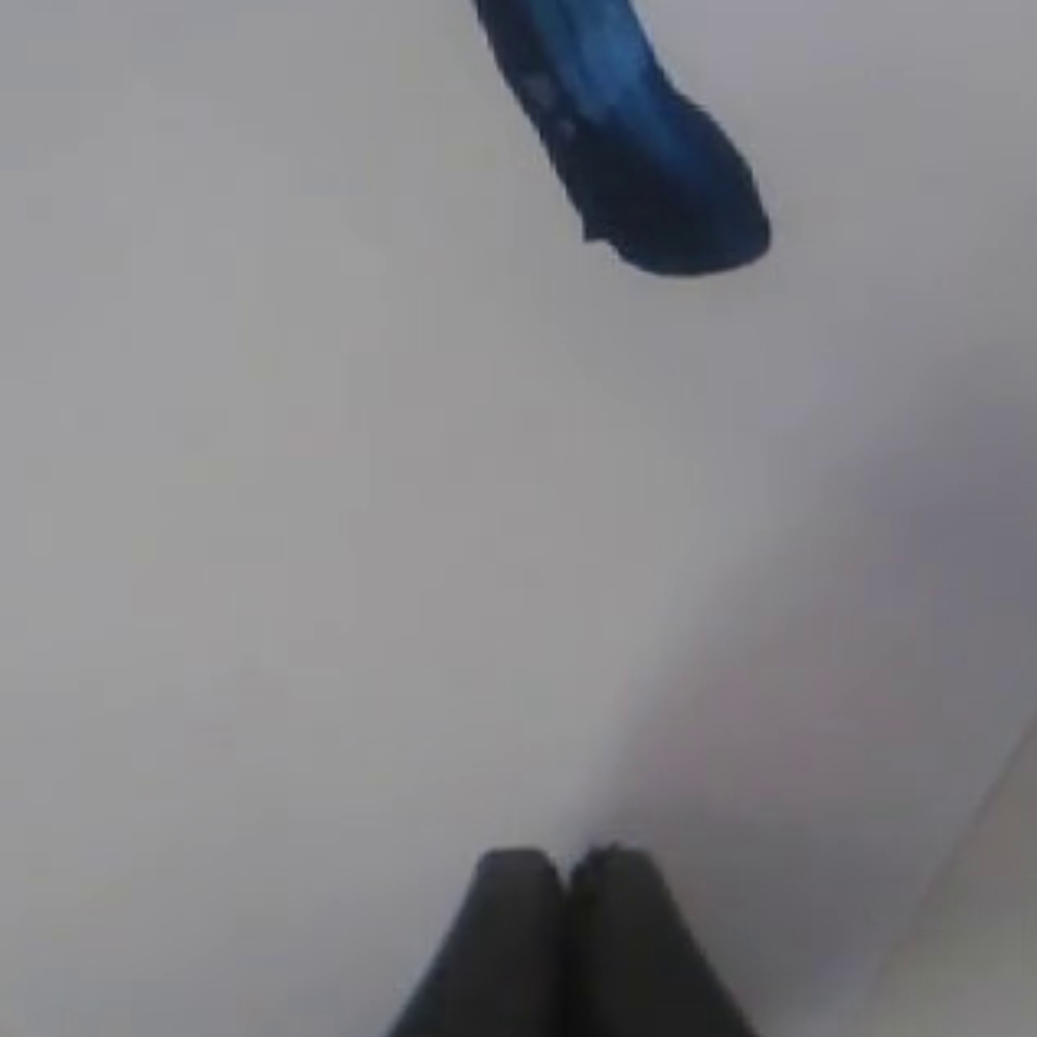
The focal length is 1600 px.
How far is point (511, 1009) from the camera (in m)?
0.092
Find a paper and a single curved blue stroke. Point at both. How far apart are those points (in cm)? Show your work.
Paper: at (155, 384), depth ≈ 14.5 cm
Single curved blue stroke: at (577, 63), depth ≈ 15.0 cm
Difference in the image plane ≈ 4.8 cm
Depth difference = 15.0 - 14.5 = 0.5 cm
Straight-line distance = √(difference in the image plane² + depth difference²) = √(4.8² + 0.5²) = 4.8 cm
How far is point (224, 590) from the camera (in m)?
0.139
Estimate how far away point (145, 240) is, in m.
0.148
